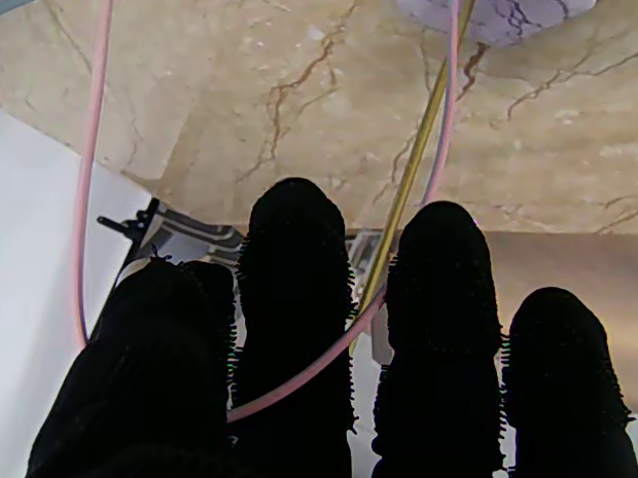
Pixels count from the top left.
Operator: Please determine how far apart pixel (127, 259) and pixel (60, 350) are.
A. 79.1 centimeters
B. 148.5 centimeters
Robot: A
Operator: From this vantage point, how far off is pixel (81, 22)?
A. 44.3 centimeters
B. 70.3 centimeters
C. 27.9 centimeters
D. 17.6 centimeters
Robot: A
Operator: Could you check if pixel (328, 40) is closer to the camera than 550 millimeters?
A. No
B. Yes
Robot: B
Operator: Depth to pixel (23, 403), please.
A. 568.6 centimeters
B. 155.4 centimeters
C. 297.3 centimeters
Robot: B
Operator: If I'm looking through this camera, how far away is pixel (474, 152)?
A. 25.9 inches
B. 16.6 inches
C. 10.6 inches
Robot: B
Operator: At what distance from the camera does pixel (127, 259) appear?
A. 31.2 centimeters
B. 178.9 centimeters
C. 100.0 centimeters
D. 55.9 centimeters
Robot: C
